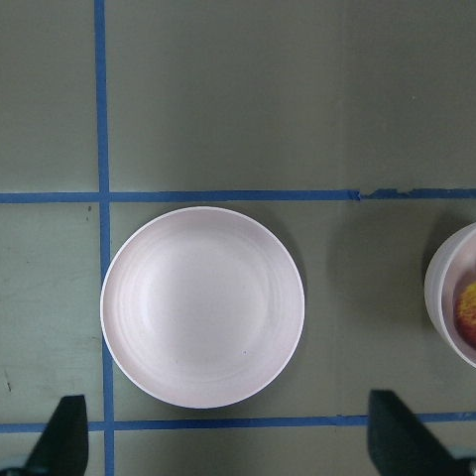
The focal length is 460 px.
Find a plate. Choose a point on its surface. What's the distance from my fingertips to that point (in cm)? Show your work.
Where the fingertips would meet: at (223, 404), depth ≈ 16.0 cm
Plate: at (202, 308), depth ≈ 47.3 cm
Ahead = object depth - fingertip depth = 47.3 - 16.0 = 31.3 cm
Right of the fingertips ≈ 0.2 cm
Down from the fingertips ≈ 1.6 cm
Distance = √(ahead² + right² + down²) = √(31.3² + 0.2² + 1.6²) = 31.3 cm
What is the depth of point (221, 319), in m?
0.475
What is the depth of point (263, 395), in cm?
48.7
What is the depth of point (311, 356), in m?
0.484
